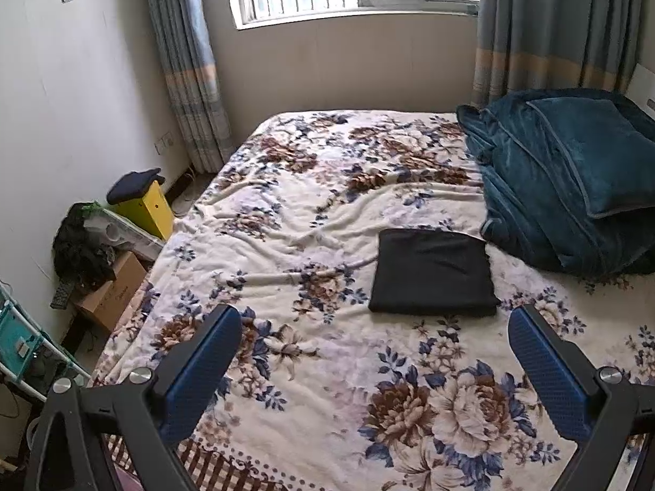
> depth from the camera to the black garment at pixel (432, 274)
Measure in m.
around 0.773 m
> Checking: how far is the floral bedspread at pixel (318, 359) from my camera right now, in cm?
around 61.7 cm
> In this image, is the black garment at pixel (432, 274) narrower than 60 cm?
yes
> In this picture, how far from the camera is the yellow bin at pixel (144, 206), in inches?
around 50.8 in
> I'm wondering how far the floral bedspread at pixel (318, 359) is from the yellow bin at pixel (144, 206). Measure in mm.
around 1234 mm
